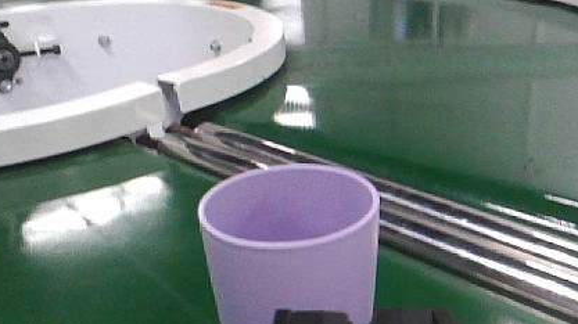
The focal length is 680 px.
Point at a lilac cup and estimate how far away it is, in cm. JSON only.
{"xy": [290, 262], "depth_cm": 25.9}
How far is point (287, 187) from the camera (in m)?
0.322
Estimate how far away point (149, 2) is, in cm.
106.2
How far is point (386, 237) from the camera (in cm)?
46.5
